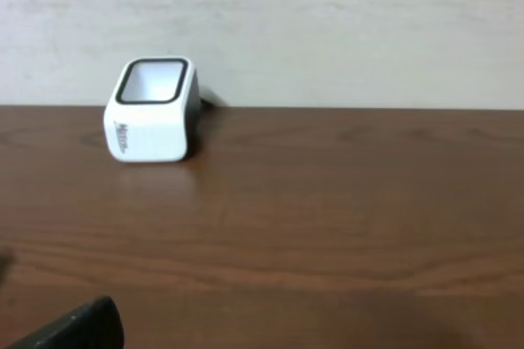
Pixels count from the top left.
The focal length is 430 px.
the small white box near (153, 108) left/right from fingers: left 7 inches
distance from camera to the small white box: 18 inches
